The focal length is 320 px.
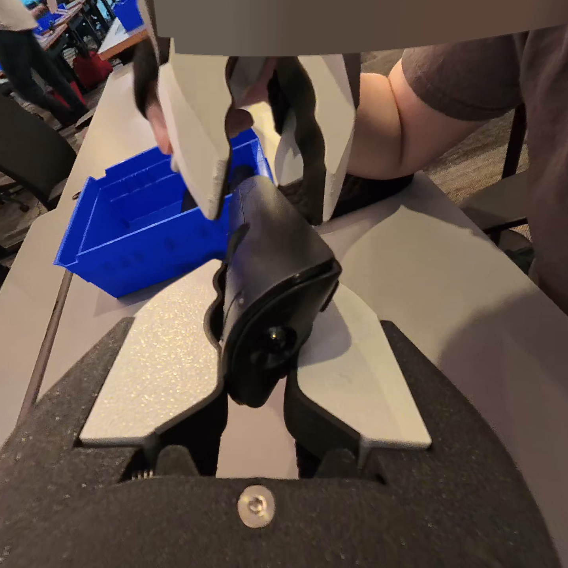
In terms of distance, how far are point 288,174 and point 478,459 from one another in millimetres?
149

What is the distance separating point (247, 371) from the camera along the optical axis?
7.4 cm

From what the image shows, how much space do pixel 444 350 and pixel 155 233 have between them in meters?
0.339

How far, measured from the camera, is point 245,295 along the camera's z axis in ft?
0.227

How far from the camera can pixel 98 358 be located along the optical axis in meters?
0.076

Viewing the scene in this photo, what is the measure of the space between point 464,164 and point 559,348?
1.414 metres

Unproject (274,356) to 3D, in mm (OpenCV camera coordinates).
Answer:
(-2, 17, 74)

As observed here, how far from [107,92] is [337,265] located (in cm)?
172.2

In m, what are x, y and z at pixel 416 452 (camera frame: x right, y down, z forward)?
(0.025, 0.033, 0.064)

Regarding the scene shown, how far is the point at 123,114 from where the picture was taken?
1.080m

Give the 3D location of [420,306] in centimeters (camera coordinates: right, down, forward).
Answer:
(13.6, 2.2, 33.1)

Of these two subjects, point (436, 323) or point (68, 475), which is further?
point (436, 323)

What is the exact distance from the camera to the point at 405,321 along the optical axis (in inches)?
12.83

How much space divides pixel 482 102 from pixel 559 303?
19.7 centimetres

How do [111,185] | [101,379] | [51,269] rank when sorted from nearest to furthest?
[101,379], [111,185], [51,269]

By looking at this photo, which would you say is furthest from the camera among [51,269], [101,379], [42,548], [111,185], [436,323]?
[51,269]

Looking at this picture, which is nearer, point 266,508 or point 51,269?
point 266,508

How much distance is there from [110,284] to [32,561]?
1.503ft

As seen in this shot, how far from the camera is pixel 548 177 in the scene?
0.271 m

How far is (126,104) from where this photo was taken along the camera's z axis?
3.715 feet

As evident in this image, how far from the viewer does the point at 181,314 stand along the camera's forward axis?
93mm

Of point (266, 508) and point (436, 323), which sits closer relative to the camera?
point (266, 508)

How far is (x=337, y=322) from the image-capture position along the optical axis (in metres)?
0.095
